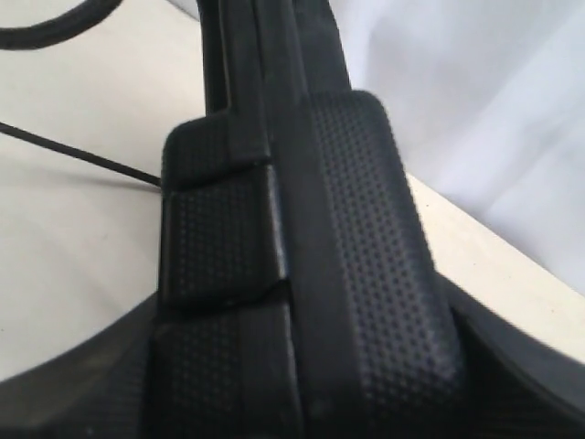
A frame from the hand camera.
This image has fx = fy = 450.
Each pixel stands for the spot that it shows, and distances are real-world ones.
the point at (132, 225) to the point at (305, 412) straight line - 0.247 m
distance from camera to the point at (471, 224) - 0.450 m
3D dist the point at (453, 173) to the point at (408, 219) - 0.393 m
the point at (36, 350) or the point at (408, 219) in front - the point at (408, 219)
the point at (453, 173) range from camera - 0.453 m
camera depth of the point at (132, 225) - 0.297 m
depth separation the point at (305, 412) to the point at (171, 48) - 0.395 m
